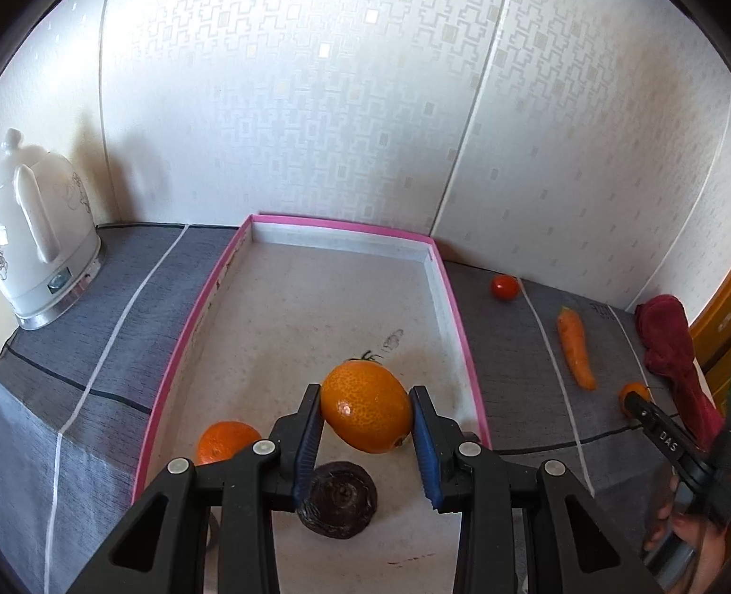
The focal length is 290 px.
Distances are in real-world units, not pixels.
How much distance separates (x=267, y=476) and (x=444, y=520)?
126mm

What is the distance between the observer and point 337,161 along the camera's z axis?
9.57 inches

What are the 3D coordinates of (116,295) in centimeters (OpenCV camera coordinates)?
(-23.5, -0.6, 19.9)

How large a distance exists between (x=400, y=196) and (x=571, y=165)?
185mm

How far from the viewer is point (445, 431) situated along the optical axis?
82mm

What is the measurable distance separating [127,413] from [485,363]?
10.63 inches

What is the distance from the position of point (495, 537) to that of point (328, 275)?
0.24 meters

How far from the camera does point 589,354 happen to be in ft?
0.81

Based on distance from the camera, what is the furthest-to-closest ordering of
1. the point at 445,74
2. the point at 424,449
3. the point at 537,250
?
the point at 537,250, the point at 445,74, the point at 424,449

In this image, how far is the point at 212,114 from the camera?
202 millimetres

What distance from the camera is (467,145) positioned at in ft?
0.74

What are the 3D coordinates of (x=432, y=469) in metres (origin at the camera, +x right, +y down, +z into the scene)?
(0.019, 0.047, 0.069)

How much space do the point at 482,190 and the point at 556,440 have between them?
235mm

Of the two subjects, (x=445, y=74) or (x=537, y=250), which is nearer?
(x=445, y=74)

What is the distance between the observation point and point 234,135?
0.22 meters

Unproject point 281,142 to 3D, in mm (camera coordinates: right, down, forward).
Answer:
(-75, -141, 229)

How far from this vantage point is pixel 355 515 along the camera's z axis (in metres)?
0.11

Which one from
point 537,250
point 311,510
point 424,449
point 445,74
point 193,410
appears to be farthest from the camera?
point 537,250

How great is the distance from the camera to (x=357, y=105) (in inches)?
8.11

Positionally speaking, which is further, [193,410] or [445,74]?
[445,74]

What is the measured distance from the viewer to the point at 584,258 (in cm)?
29.2
